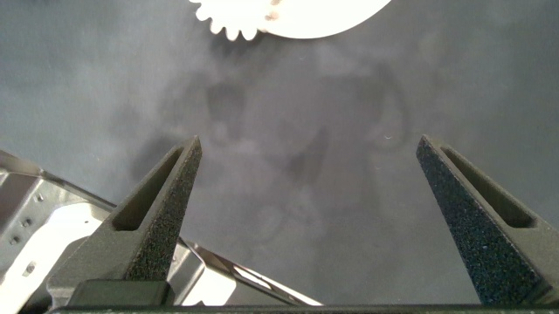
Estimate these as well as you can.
What distance separates pixel (341, 41) from the camera?
0.193 metres.
Work out how far pixel (62, 78) is from the camera's viewpoint.
0.213 metres.
Depth of pixel (247, 69) from the viewer?
0.205 metres.
How far away from the viewer does pixel (235, 48) sit?
0.198 metres.
I'd like to know the distance between pixel (62, 78) and pixel (235, 48).
0.135 metres.
How far into the scene is pixel (546, 117), counting from the camera?
0.218 metres.
